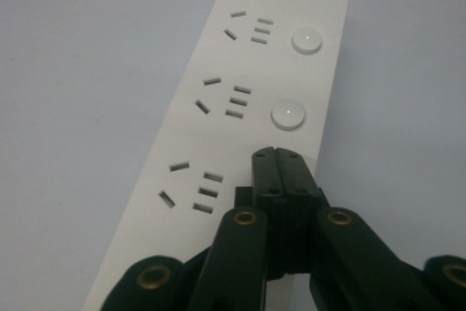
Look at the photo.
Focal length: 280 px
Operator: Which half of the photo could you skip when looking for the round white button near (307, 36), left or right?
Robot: left
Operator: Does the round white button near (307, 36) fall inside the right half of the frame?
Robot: yes
